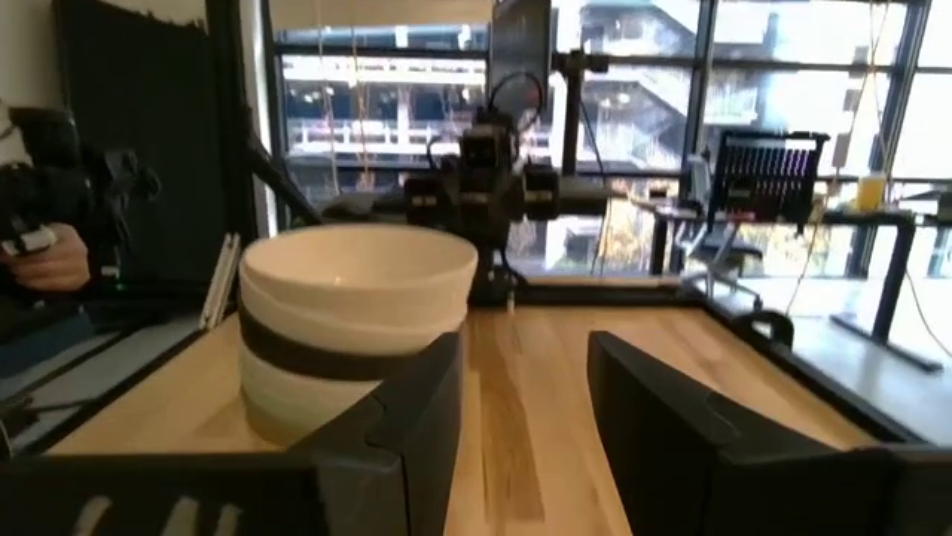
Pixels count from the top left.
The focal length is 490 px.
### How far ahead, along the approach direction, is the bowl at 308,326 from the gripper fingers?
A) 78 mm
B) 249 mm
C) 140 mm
C

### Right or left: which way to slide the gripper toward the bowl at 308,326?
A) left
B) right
A

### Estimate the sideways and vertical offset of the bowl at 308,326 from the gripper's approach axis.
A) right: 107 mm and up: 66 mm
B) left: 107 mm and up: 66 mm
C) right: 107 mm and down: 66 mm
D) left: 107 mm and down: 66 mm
D

